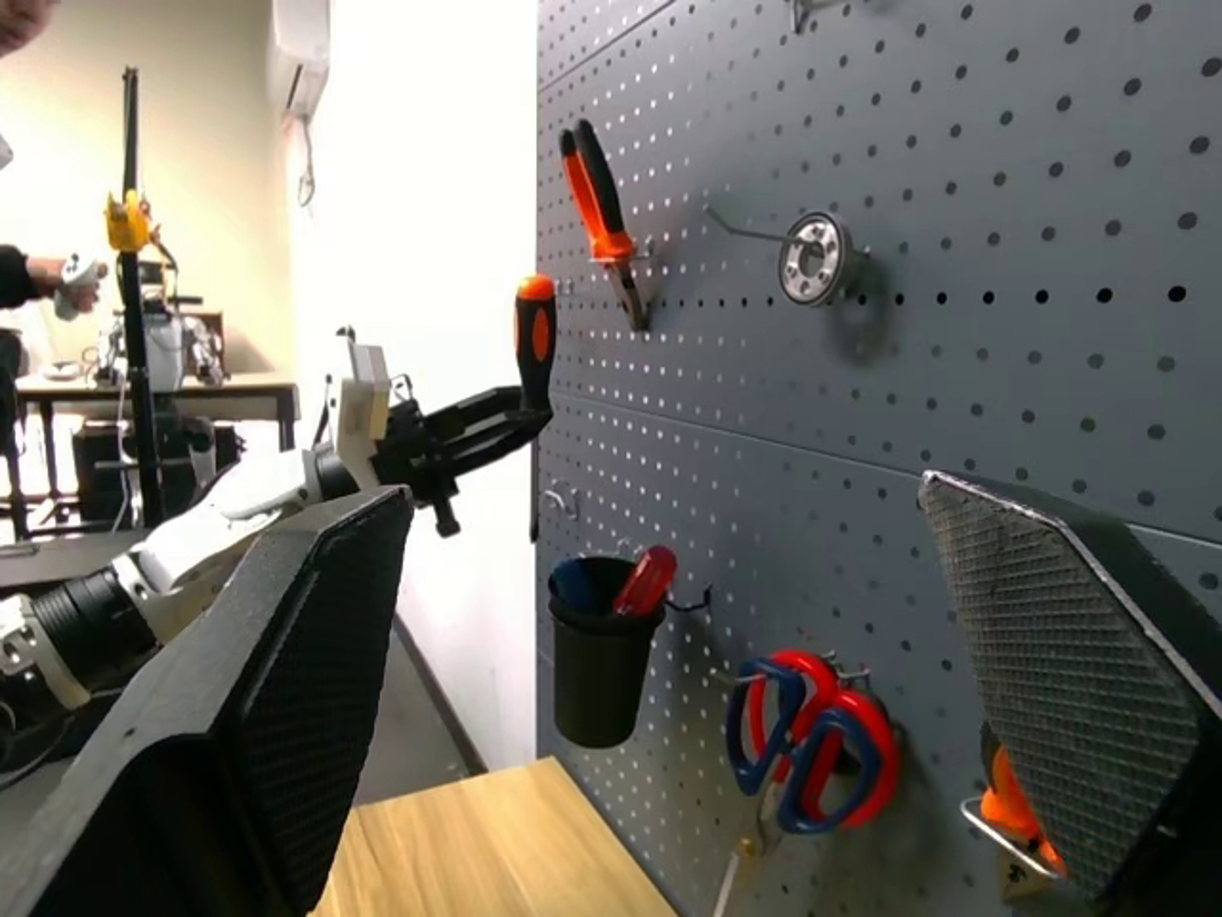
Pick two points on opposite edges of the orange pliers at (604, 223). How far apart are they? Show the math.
True size ≈ 15.5 cm
Opposite edges: (573, 130), (640, 329)
Size in the image = √((640 - 573)² + (329 - 130)²) = 210 px
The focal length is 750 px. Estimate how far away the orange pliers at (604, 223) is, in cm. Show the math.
Distance = focal length · true size / size in the image = 750 · 15.5 / 210 = 55.4 cm
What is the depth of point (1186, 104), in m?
0.253
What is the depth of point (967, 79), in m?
0.322
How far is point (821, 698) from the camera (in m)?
0.375
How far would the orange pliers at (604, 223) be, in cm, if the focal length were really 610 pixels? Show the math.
Distance = focal length · true size / size in the image = 610 · 15.5 / 210 = 45.0 cm
